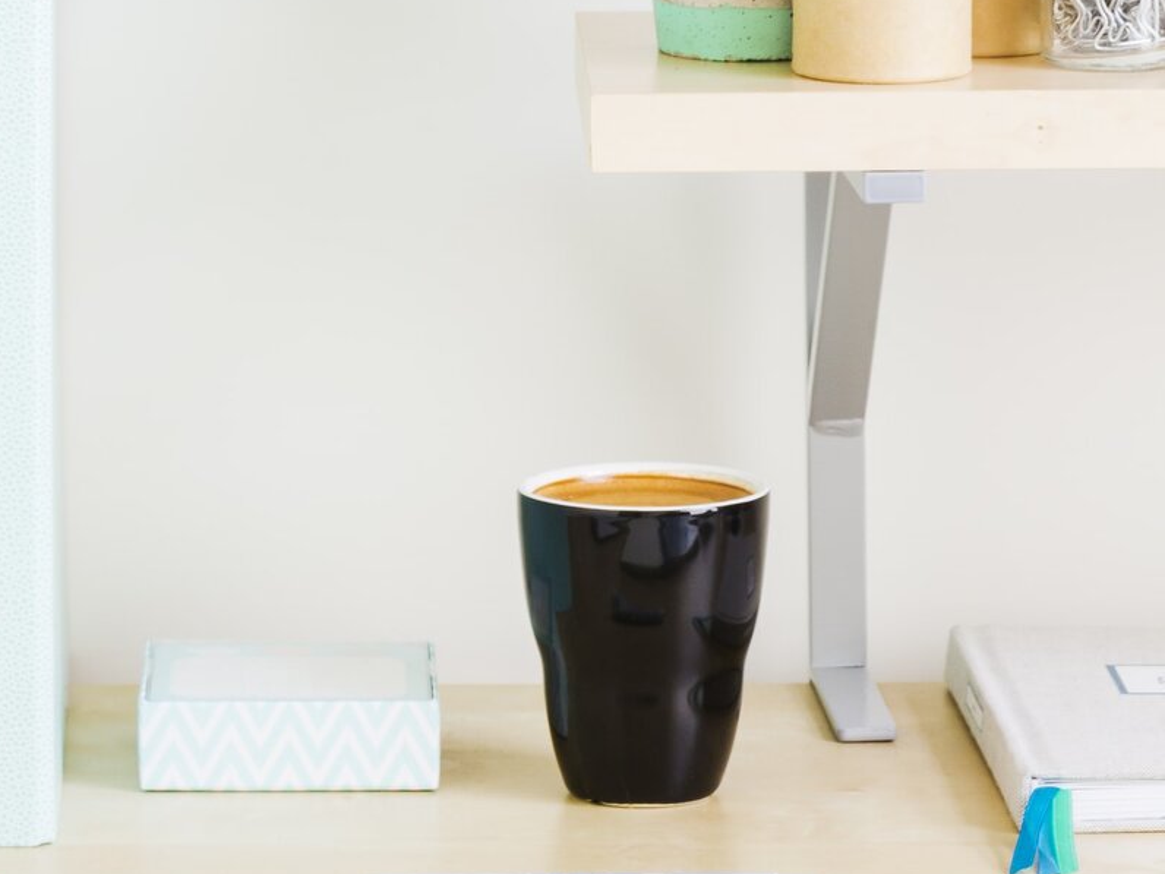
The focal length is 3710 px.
Tell me the distance between the mint chevron tray near [289, 716] and the black ceramic coffee cup near [643, 619].
A. 0.12 m B. 0.18 m C. 0.08 m
A.

the depth at the mint chevron tray?
A. 0.32 m B. 1.18 m C. 0.17 m D. 0.62 m
B.

how much further back is the surface at [1019, 476] compared to the surface at [1142, 8]
A. 0.20 m B. 0.09 m
A.

Estimate the distance between the camera and the black ceramic coffee cup.
A. 1.15 m B. 0.69 m C. 1.92 m D. 3.20 m
A.

Quick sanity check: the surface at [265, 846] more than 2 m out from the camera?
A. Yes B. No
B.

What's the 3D distance the surface at [265, 846] to the surface at [1142, 8]?
A. 0.20 m B. 0.37 m C. 0.70 m D. 1.32 m
B.

The surface at [425, 526] — depth?
A. 0.84 m B. 1.30 m
B.

